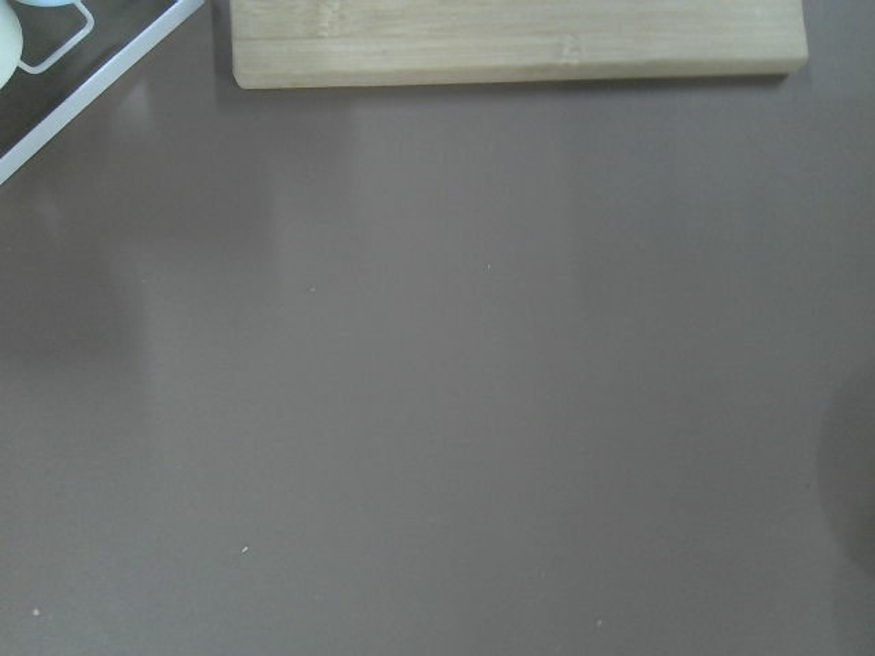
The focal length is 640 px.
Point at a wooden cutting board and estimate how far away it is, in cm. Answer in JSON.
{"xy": [521, 40], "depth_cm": 35.4}
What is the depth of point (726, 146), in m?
0.377
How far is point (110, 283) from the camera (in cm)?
34.0
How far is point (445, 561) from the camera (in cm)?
34.3
